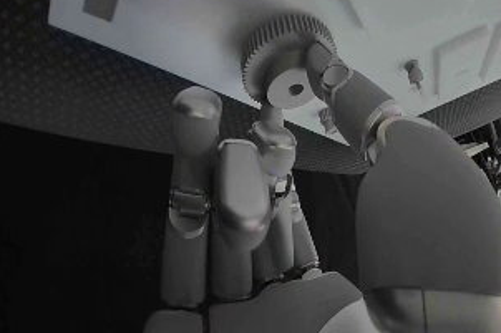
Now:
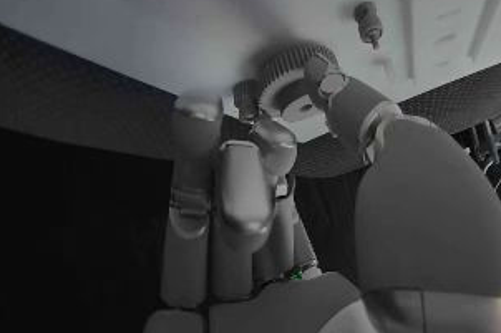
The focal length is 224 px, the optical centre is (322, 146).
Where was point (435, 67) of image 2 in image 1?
[454, 88]
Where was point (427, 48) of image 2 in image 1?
[448, 79]
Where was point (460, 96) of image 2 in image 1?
[474, 102]
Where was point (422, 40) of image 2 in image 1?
[445, 76]
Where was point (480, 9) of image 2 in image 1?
[484, 53]
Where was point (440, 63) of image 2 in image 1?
[457, 86]
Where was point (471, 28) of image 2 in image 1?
[479, 63]
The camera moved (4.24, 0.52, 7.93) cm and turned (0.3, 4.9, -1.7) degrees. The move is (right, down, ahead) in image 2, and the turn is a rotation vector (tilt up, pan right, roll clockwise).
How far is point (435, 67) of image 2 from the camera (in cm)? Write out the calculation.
In image 1: (454, 88)
Lens distortion: too large to triangulate
Depth by eye ≈ 18.4 cm
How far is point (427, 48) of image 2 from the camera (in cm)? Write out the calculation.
In image 1: (448, 79)
Lens distortion: too large to triangulate
Depth by eye ≈ 15.5 cm
